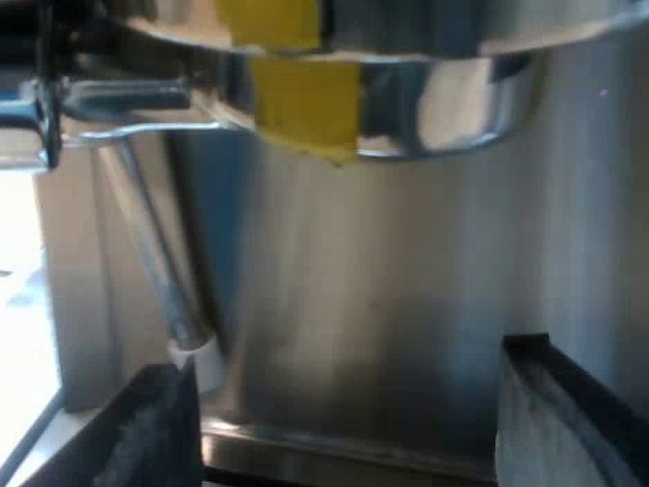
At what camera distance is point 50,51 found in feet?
0.43

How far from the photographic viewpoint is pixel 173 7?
0.320ft

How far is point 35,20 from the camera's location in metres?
0.13

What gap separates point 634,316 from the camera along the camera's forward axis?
0.20 m

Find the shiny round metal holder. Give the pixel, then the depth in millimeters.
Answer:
(432,105), 115 millimeters

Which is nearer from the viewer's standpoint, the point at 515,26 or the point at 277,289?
the point at 515,26

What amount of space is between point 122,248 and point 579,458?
0.17 m

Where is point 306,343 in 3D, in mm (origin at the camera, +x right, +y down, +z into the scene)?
(-5, 28, 234)

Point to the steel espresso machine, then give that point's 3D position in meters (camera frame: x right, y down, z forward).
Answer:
[460,292], at (0.034, 0.012, 0.213)

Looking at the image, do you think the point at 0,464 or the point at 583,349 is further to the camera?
the point at 0,464

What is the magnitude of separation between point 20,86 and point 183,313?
0.361 feet

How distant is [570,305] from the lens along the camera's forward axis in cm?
20.7

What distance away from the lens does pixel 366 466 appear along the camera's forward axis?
23.8cm

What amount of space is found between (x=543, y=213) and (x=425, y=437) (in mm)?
78

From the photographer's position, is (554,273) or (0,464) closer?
(554,273)

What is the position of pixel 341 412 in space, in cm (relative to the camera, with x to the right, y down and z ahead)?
(0.5, 4.9, 24.5)

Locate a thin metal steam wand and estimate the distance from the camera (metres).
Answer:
(148, 251), 0.220 metres

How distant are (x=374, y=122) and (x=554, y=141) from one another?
85mm

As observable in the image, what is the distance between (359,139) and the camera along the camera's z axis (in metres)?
0.12

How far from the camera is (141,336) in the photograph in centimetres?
25.3
